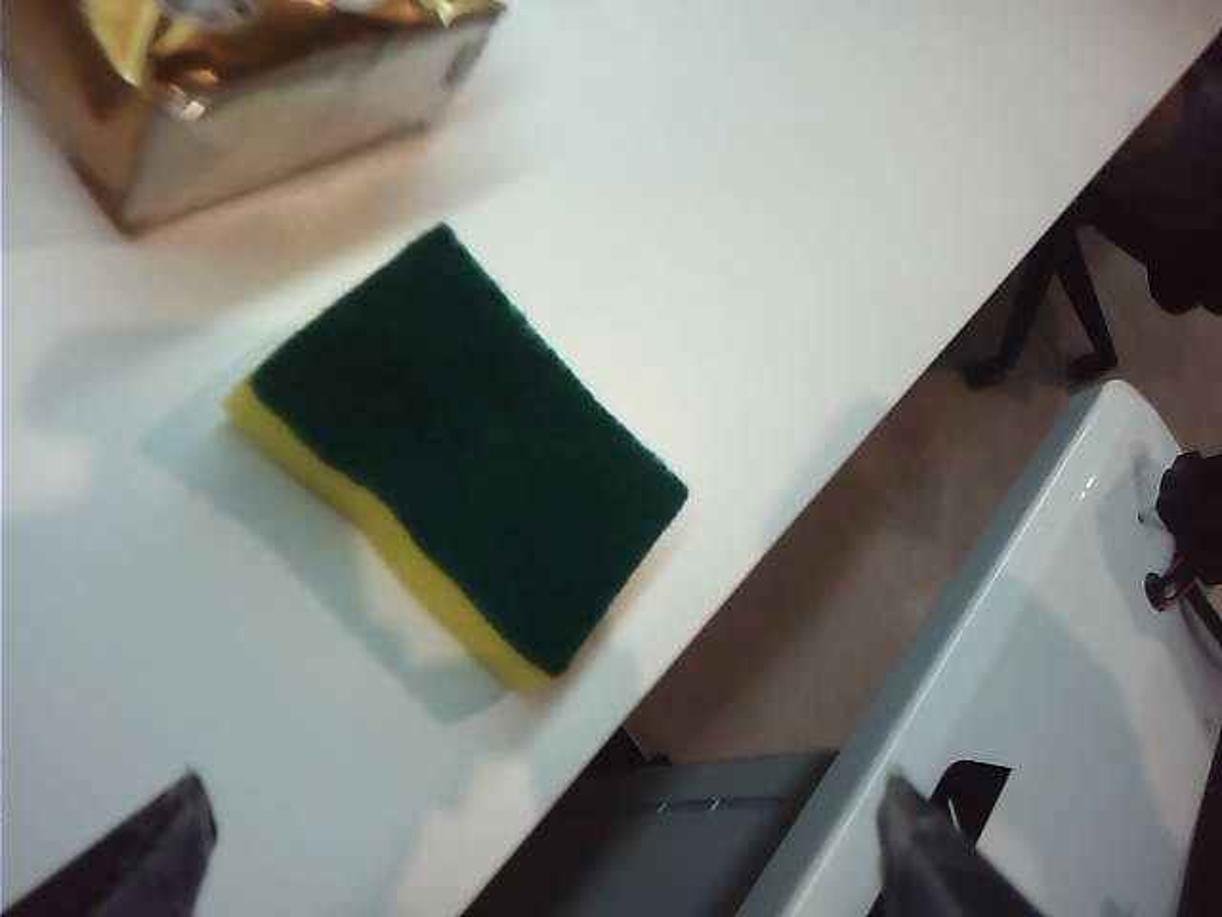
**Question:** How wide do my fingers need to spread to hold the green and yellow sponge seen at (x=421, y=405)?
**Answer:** 6.9 cm

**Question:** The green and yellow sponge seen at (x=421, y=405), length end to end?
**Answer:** 9.9 cm

